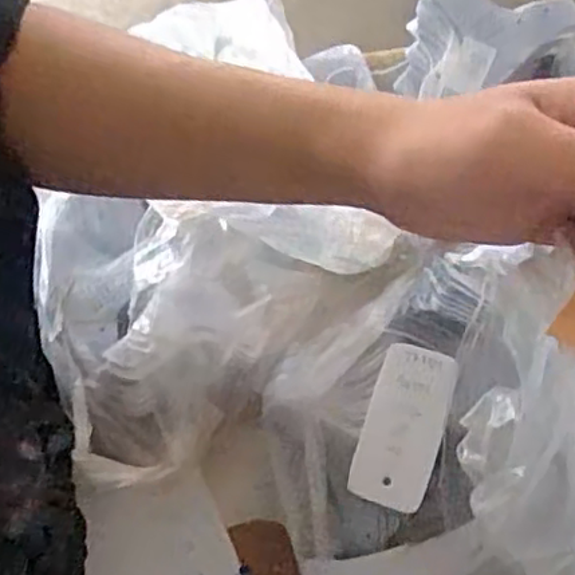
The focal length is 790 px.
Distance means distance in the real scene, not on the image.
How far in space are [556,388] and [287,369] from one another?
19.4 cm

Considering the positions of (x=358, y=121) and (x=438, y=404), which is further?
(x=438, y=404)

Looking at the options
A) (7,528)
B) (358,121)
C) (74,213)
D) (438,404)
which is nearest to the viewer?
(358,121)

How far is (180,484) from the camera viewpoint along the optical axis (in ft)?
1.82

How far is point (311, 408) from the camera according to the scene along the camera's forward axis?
0.53 m

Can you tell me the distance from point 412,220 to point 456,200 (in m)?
0.03

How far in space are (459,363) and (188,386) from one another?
17.6 cm

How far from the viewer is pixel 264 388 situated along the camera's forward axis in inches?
21.36

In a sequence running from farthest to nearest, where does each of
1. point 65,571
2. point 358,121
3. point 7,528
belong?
point 65,571
point 7,528
point 358,121

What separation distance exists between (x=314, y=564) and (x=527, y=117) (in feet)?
1.17

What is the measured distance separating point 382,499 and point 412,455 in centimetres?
3.5

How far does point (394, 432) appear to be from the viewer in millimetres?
511

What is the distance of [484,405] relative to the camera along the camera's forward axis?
44.3 centimetres

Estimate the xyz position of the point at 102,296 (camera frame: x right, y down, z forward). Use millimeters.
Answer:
(-133, 7, 589)

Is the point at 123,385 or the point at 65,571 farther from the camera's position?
the point at 123,385

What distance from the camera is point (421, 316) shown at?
513 millimetres

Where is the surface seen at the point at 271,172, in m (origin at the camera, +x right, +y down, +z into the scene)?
(-0.006, -0.047, 0.329)

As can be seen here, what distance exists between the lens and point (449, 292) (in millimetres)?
504

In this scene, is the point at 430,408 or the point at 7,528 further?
the point at 430,408

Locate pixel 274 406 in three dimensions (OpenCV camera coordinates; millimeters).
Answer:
(-9, 81, 538)

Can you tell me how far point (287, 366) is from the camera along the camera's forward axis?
1.791ft

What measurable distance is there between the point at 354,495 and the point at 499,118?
32.7 centimetres

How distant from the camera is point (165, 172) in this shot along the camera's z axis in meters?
0.36
